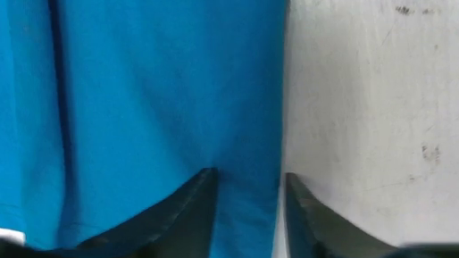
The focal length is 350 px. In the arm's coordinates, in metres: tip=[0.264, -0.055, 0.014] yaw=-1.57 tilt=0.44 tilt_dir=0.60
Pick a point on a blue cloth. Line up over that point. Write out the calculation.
Blue cloth: pixel (130, 35)
Going straight down, the gripper lands at: (249, 180)
Error right in the image ≈ -0.047 m
Error up in the image ≈ 0.057 m
Image right, in the arm's axes = (cos(yaw), sin(yaw)) = (cos(-1.57), sin(-1.57)) = (0.001, -1.000)
Image up, in the arm's axes = (-sin(yaw), cos(yaw)) = (1.000, 0.001)
Move = error right × image right + error up × image up = -0.047 × (0.001, -1.000) + 0.057 × (1.000, 0.001) = (0.057, 0.047) m
Target = tip + move = (0.264, -0.055) + (0.057, 0.047) = (0.321, -0.008) m
Distance to move = √(0.057² + 0.047²) = 0.074 m
Already lined up (within 0.02 m)? 0.074 ≥ 0.02, so no
